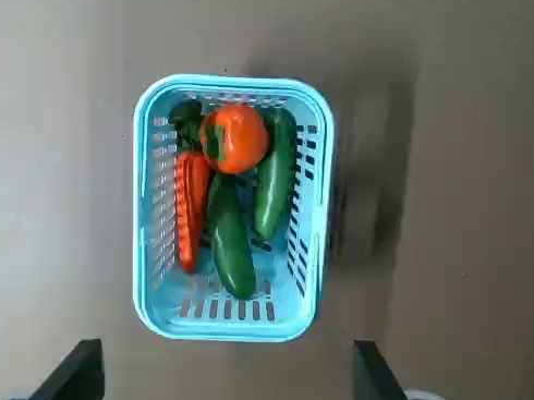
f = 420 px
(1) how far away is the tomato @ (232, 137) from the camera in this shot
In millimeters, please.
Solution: 487
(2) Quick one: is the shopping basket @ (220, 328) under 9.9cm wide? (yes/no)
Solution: no
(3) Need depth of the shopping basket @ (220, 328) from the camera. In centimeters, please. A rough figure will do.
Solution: 45
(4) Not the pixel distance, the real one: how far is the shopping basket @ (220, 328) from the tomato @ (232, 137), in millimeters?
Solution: 212
